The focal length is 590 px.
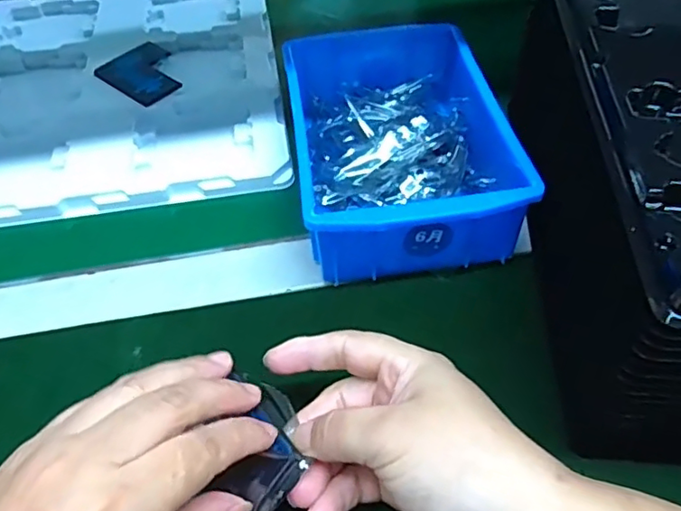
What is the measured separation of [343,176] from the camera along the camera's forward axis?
0.392 metres

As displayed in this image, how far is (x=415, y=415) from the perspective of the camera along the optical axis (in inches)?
8.57

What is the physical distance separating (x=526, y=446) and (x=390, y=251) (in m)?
0.156

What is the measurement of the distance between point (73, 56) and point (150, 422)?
45.0cm

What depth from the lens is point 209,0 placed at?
1.994 ft

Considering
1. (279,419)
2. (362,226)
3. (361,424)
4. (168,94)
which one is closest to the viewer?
(361,424)

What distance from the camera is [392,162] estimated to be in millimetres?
398

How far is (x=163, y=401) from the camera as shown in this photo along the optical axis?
0.214 metres

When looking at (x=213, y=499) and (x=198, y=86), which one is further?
(x=198, y=86)

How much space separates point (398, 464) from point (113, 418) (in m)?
0.102

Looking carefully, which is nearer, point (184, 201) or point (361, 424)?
point (361, 424)

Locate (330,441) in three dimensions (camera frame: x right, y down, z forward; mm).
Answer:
(-4, 72, 231)

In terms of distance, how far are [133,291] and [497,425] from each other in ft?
0.810

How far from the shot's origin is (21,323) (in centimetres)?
36.0

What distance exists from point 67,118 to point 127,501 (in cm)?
39.1

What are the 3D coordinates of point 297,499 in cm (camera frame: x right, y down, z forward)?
(-1.7, 9.9, 23.8)

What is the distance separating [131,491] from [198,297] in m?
0.187

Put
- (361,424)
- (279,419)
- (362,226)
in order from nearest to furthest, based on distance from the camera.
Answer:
(361,424), (279,419), (362,226)

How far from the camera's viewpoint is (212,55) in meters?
0.538

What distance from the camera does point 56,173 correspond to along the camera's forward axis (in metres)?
0.436

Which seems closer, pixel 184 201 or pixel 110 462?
pixel 110 462

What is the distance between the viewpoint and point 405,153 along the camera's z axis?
1.315 ft

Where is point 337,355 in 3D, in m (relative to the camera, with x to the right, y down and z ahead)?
(-0.001, 0.045, 0.268)
